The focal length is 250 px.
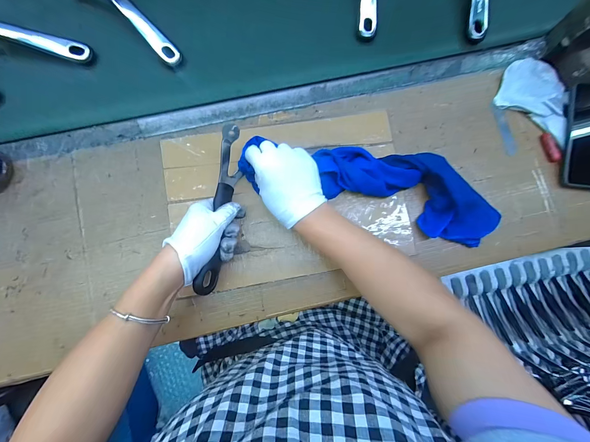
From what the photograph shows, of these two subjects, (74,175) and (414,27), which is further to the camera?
(414,27)

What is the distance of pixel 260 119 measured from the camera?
41.6 cm

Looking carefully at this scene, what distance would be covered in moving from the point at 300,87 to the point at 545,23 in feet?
1.469

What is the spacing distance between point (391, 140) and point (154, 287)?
396 mm

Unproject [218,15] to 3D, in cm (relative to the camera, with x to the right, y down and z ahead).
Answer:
(-13.5, -36.3, 44.8)

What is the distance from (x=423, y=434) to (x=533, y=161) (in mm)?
460

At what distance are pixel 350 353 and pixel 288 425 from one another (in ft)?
0.424

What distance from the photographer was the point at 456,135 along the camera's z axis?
0.424 meters

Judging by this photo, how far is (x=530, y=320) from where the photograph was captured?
55.5 centimetres

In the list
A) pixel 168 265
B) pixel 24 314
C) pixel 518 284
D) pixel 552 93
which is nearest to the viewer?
pixel 168 265

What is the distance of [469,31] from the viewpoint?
43.8 cm

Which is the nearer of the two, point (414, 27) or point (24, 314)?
point (24, 314)

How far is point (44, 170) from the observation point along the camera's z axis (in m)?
0.387

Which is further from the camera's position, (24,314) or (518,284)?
(518,284)

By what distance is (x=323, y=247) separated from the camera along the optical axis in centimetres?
33.3

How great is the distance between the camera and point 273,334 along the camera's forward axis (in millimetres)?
409

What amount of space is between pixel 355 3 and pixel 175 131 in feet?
1.263

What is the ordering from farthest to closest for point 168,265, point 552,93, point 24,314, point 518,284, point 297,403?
1. point 518,284
2. point 552,93
3. point 24,314
4. point 168,265
5. point 297,403

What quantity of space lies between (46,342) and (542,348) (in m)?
0.904

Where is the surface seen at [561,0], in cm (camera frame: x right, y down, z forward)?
(47.7, -39.6, 45.5)

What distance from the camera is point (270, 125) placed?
419 millimetres

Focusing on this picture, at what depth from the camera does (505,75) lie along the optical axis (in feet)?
1.416

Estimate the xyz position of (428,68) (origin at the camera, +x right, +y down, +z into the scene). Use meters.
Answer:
(0.231, -0.265, 0.440)
